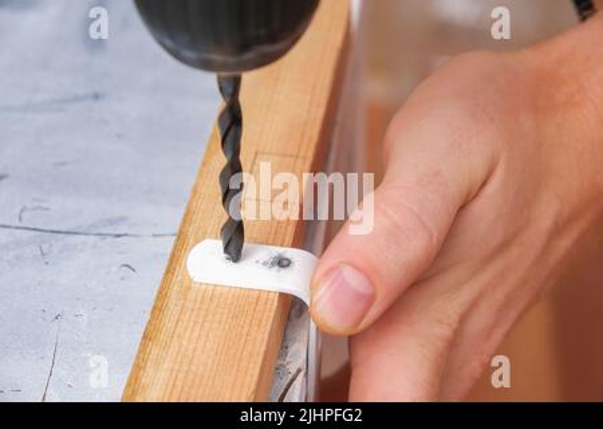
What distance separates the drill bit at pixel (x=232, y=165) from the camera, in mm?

407

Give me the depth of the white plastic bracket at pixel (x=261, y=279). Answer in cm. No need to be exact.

43

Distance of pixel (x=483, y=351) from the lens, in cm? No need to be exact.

53

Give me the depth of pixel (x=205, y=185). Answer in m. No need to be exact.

0.47

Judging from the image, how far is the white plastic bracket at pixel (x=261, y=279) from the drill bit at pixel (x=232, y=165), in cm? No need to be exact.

4

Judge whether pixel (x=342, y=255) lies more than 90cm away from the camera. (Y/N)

N

